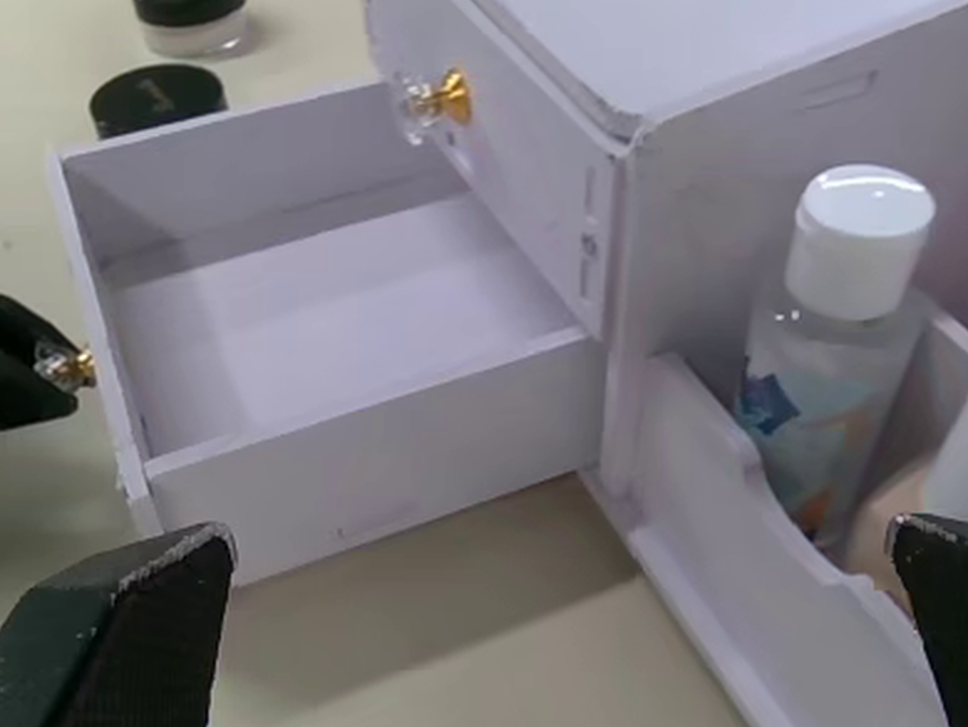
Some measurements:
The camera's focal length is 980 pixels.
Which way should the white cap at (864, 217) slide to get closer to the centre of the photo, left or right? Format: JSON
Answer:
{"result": "left"}
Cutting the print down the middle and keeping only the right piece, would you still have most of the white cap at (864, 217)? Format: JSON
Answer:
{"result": "yes"}
